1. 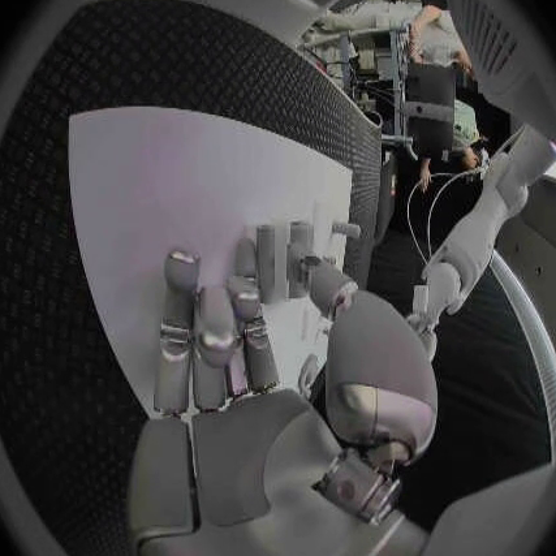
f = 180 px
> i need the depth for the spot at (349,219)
~352 millimeters
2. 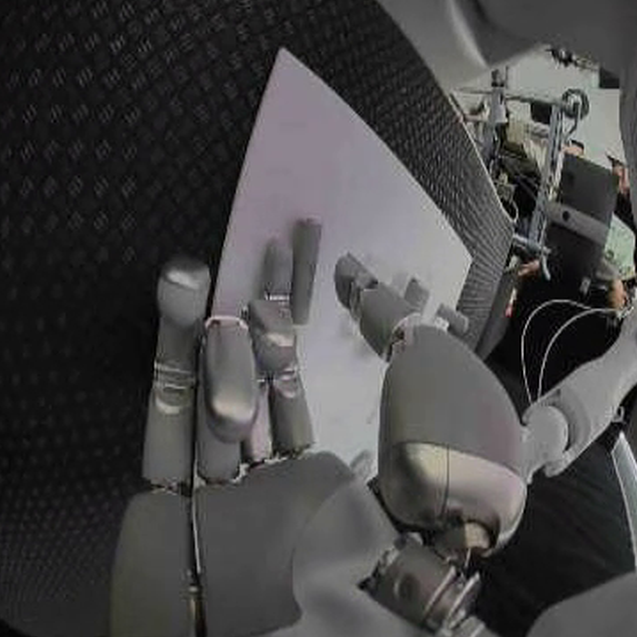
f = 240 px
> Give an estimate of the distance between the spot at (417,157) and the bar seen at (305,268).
~137 millimeters
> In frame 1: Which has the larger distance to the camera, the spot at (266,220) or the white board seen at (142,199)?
the spot at (266,220)
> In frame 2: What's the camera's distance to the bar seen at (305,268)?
~134 millimeters
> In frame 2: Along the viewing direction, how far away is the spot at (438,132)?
~186 millimeters
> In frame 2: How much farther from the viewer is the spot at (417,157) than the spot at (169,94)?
~105 millimeters
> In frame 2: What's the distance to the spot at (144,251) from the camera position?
~92 millimeters
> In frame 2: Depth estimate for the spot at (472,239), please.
~332 millimeters
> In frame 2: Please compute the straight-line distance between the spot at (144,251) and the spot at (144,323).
~30 millimeters
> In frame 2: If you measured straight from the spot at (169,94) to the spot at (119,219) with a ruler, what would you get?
~50 millimeters
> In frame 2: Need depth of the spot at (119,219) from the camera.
~80 millimeters
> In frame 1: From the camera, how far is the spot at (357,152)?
~326 millimeters
